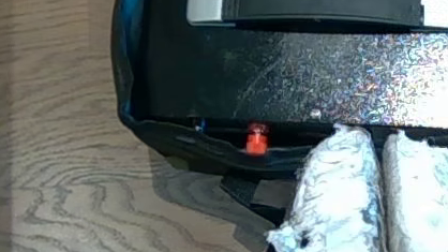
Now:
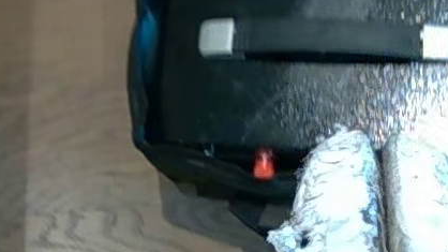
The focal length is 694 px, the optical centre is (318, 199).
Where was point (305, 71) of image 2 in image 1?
[300, 41]
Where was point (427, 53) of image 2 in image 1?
[428, 21]
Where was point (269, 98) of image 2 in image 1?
[262, 69]
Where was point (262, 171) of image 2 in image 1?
[254, 146]
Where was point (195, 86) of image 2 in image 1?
[183, 57]
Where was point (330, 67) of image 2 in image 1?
[326, 36]
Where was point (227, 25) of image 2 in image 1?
out of view
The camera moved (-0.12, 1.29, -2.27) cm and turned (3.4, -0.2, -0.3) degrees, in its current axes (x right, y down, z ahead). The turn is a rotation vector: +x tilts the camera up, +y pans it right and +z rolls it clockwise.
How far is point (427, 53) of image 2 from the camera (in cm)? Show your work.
In image 1: (428, 21)
Lens distortion: small
Corrected for the turn = (428, 21) rotated by (-3.4, 0.2, 0.3) degrees = (430, 65)
Shift in y = 65 − 53 = 12 px
Pixels from centre = 65 − 199 = -134 px
Depth = (focal length × move down − pixels from centre × move ahead) / shift = (694 × 1.29 − (-134) × (-2.27)) / 12 = (895.26 − 304.18) / 12 = 591.08 / 12 = 49.3 cm
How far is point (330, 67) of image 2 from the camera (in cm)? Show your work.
In image 1: (326, 36)
Lens distortion: small
Corrected for the turn = (326, 36) rotated by (-3.4, 0.2, 0.3) degrees = (329, 79)
Shift in y = 79 − 67 = 12 px
Pixels from centre = 79 − 199 = -120 px
Depth = (focal length × move down − pixels from centre × move ahead) / shift = (694 × 1.29 − (-120) × (-2.27)) / 12 = (895.26 − 272.4) / 12 = 622.86 / 12 = 51.9 cm
